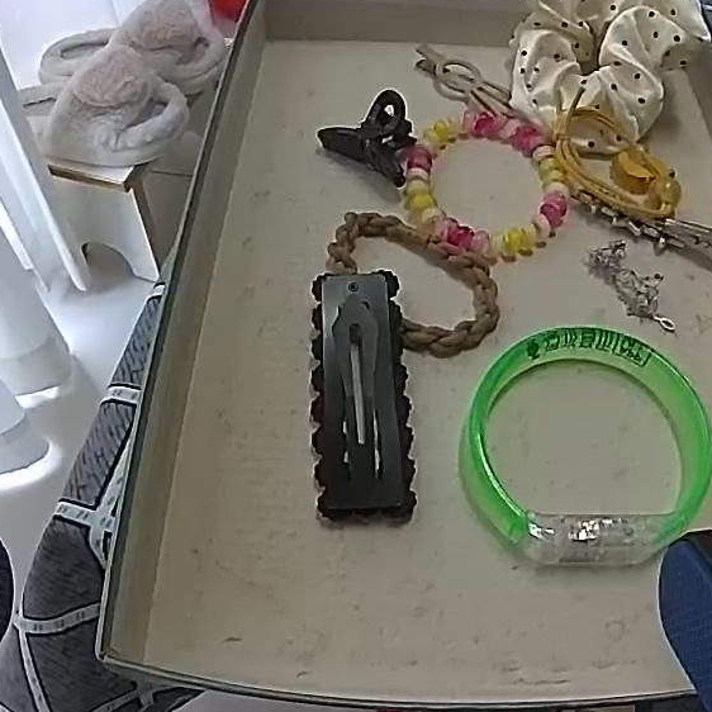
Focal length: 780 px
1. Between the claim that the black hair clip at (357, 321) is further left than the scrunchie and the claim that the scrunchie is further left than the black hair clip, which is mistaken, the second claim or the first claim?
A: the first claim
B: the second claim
B
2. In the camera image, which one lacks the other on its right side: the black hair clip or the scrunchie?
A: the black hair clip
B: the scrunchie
B
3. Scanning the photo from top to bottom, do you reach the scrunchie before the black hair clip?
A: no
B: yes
B
